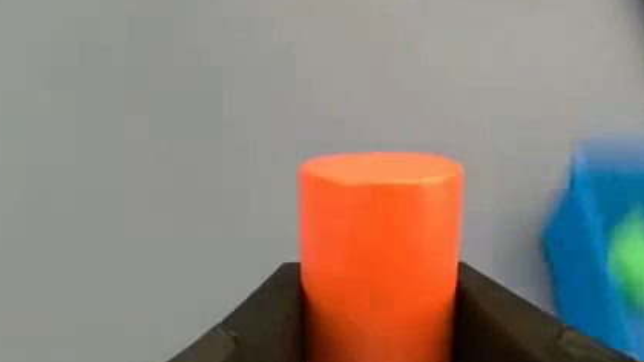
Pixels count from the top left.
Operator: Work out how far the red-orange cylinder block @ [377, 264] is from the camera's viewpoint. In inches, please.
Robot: roughly 3.0 inches
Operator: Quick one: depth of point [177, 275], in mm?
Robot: roughly 223 millimetres
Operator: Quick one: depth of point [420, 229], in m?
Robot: roughly 0.074 metres
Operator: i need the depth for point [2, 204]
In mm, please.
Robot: roughly 227 millimetres
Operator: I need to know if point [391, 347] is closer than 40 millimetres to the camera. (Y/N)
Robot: N
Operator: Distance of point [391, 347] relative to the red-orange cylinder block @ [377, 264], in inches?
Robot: roughly 0.6 inches
